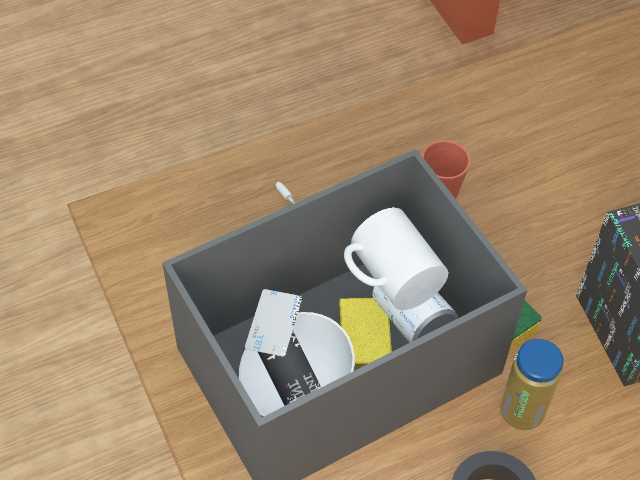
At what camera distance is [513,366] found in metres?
1.49

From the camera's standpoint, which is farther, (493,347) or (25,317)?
(25,317)

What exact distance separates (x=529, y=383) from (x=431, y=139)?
53.3 centimetres

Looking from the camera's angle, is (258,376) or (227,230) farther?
(227,230)

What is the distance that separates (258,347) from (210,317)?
0.534 feet

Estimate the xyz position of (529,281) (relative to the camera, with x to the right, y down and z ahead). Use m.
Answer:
(0.310, 0.062, 1.718)

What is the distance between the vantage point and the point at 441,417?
1590 mm

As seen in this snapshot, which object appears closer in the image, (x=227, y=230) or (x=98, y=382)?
(x=227, y=230)

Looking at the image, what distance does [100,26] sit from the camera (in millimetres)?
3027

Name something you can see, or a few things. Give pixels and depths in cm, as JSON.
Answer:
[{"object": "sponge", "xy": [365, 329], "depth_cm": 162.0}, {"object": "card", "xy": [273, 322], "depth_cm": 148.4}]

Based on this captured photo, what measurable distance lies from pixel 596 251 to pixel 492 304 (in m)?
0.24

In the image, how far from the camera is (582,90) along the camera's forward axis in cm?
193.5

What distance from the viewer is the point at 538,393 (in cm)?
148.5

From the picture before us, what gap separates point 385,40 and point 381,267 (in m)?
1.61

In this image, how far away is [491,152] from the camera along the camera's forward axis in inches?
73.09

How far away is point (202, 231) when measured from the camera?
176.1 centimetres

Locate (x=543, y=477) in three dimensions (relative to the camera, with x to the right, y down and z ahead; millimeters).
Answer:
(297, 316, 1542)

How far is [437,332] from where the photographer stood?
1.41 meters
